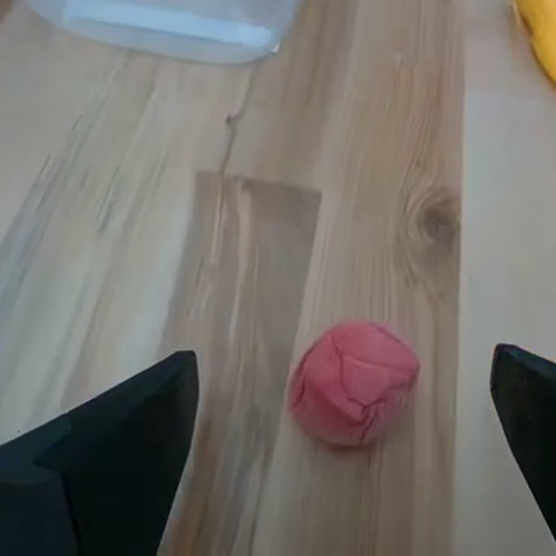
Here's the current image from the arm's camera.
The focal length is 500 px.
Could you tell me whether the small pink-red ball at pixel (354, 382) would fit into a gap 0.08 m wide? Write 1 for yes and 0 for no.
1
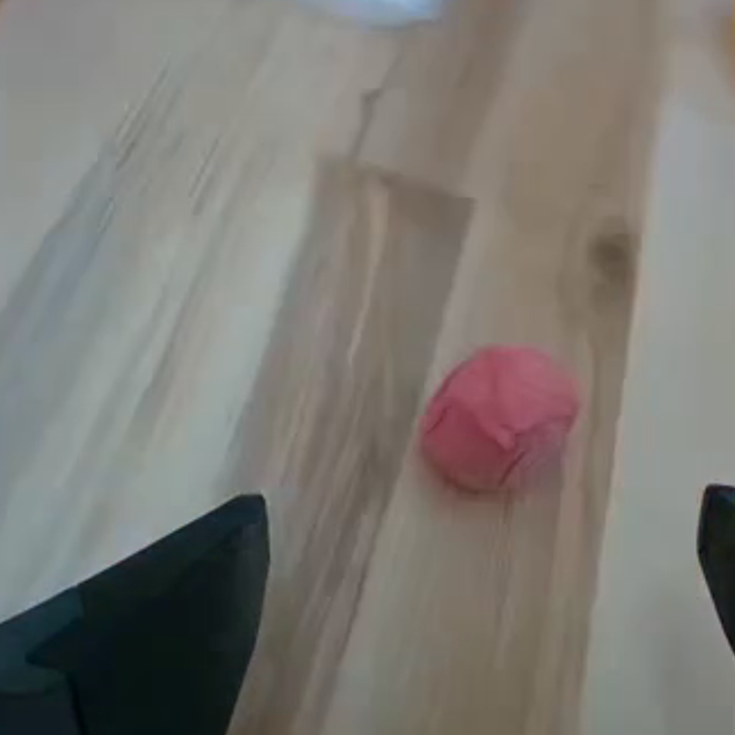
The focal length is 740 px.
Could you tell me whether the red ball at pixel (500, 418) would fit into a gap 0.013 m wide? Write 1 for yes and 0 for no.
0
